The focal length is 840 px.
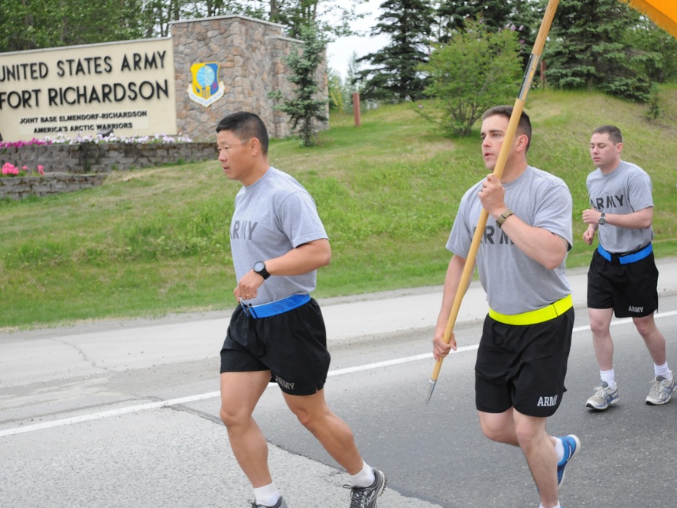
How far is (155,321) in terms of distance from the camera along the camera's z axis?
10.6 meters

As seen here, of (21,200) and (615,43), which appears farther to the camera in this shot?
(615,43)

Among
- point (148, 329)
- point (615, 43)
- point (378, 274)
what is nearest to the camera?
point (148, 329)

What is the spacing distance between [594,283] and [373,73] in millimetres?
31752

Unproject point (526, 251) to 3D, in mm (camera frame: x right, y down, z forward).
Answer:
(859, -12, 3810)

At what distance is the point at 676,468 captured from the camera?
5.01 meters

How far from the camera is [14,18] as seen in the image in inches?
1460

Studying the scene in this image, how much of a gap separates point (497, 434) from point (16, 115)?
2382cm

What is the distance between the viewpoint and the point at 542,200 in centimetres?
397

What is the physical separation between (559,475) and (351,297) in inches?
311

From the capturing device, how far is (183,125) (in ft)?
75.9

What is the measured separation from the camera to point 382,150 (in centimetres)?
2010

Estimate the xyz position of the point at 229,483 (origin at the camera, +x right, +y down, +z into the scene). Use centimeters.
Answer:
(-65, 136, 496)

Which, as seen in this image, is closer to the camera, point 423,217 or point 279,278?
point 279,278

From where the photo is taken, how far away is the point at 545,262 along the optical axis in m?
3.82

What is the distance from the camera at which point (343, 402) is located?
666 cm

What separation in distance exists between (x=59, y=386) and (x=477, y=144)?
582 inches

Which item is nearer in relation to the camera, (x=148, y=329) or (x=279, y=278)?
(x=279, y=278)

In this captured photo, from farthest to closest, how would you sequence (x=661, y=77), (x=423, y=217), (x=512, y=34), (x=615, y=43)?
(x=661, y=77) > (x=615, y=43) > (x=512, y=34) > (x=423, y=217)

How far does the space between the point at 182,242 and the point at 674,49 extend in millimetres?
27868

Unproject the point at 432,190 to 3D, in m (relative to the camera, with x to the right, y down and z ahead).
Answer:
(2.02, -1.37, 17.94)

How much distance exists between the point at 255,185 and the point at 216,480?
1.84 meters

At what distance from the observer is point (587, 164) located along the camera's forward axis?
20.9 meters
